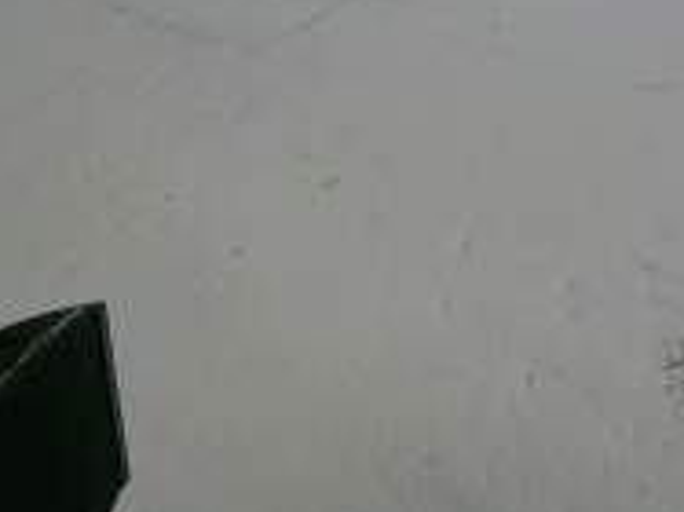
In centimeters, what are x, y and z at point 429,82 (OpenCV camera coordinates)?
(2.7, -5.2, 24.0)

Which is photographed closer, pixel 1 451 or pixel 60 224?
pixel 1 451

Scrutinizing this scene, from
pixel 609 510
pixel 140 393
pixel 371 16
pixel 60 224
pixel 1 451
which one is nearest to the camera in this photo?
pixel 1 451

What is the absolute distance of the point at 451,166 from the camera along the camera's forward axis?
213 millimetres

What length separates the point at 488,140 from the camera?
21.8 cm

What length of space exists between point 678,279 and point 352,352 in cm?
7.6

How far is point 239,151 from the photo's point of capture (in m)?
0.229

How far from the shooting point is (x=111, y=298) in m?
0.196

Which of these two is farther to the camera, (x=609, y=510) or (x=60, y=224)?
(x=60, y=224)

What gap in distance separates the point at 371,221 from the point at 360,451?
66mm

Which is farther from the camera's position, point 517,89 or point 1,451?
point 517,89

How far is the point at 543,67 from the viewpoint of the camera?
239 mm

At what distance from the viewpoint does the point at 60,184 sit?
0.230m

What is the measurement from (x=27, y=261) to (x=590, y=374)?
0.465ft

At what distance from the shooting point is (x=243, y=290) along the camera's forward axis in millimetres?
192

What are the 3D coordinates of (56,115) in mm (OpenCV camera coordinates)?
(-87, -43, 255)

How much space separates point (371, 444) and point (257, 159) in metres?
0.099

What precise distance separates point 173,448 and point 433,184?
94 millimetres

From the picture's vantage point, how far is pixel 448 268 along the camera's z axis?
18.7 cm

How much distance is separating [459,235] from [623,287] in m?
0.041

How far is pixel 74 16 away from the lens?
29.8cm

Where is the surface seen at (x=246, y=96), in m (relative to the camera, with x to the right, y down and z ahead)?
(-0.028, -0.048, 0.248)

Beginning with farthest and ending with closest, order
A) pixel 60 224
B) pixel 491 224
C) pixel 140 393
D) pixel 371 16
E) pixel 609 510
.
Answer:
pixel 371 16
pixel 60 224
pixel 491 224
pixel 140 393
pixel 609 510
